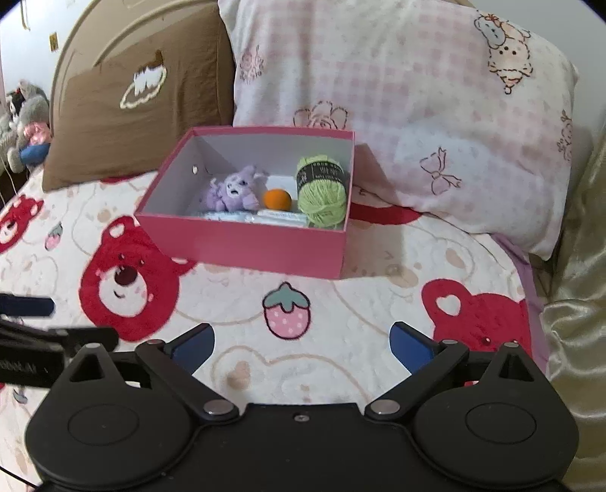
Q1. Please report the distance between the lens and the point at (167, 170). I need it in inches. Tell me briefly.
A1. In this image, the depth of the point at (167, 170) is roughly 15.3 in.

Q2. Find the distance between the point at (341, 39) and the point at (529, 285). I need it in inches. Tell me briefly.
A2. distance from the point at (341, 39) to the point at (529, 285) is roughly 18.9 in

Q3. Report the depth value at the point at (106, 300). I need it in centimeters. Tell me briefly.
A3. Looking through the camera, the point at (106, 300) is about 36.8 cm away.

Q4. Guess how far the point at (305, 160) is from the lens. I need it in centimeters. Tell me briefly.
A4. The camera is separated from the point at (305, 160) by 41.7 cm.

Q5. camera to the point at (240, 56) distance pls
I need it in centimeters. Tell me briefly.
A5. The distance from the camera to the point at (240, 56) is 39.4 cm.

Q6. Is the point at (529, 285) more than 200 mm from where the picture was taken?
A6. yes

